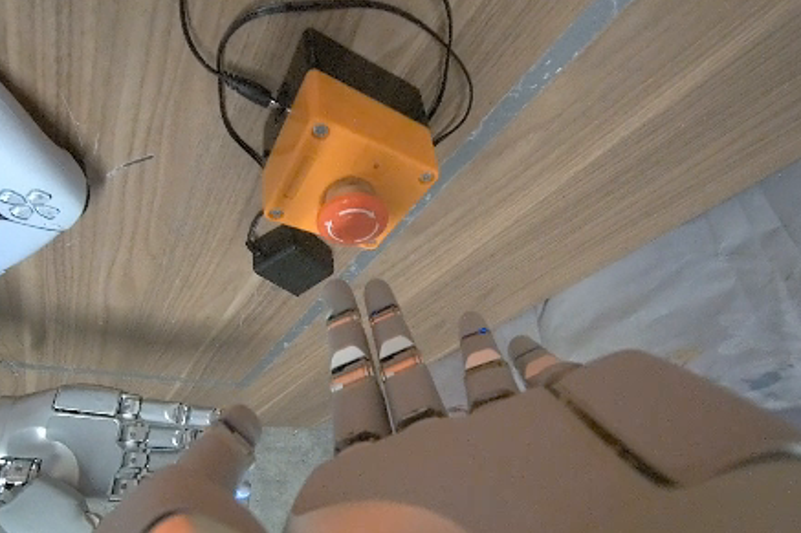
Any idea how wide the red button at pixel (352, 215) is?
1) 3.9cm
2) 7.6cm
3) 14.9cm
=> 1) 3.9cm
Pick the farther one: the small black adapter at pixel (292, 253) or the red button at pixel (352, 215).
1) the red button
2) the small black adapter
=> 2) the small black adapter
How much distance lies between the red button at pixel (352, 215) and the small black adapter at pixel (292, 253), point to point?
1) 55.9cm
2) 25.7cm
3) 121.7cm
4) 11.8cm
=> 4) 11.8cm
